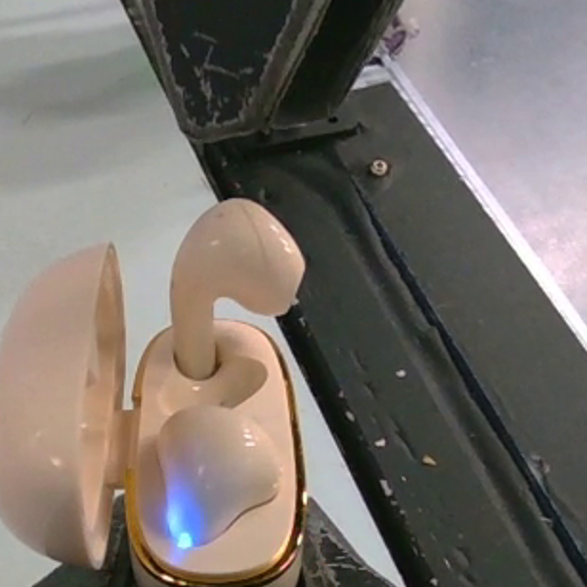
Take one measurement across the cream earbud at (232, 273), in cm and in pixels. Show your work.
True size ≈ 2.1 cm
Edge pixels: (172, 325), (283, 229)
Apparent size = √((283 − 172)² + (325 − 229)²) = 147 px
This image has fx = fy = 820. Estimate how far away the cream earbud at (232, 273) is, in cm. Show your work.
Depth = focal length × true size ÷ apparent size = 820 × 2.1 ÷ 147 = 11.7 cm
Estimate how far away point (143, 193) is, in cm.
42.4
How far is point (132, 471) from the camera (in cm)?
10.3
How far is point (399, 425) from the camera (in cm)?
35.1
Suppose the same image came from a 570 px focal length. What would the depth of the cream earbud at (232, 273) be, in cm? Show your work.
Depth = focal length × true size ÷ apparent size = 570 × 2.1 ÷ 147 = 8.1 cm
